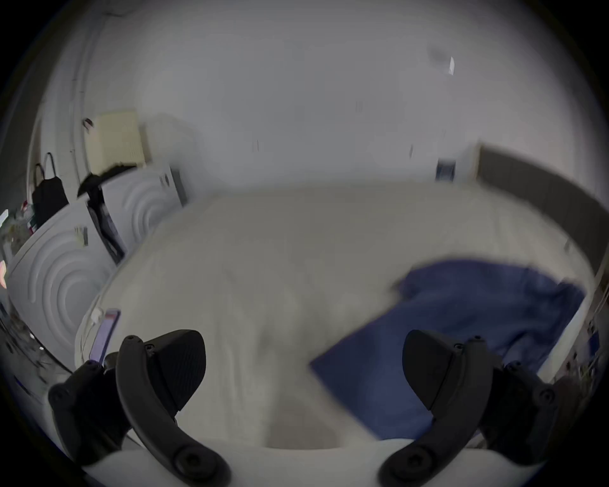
Of the spot at pixel (x=261, y=246) and the spot at pixel (x=290, y=133), which sits deeper in the scene? Answer: the spot at pixel (x=290, y=133)
Tell me the distance between the camera and the spot at pixel (x=378, y=142). Answer: 93 centimetres
Which one is deeper in the image, the spot at pixel (x=294, y=124) or the spot at pixel (x=226, y=195)? Answer: the spot at pixel (x=294, y=124)
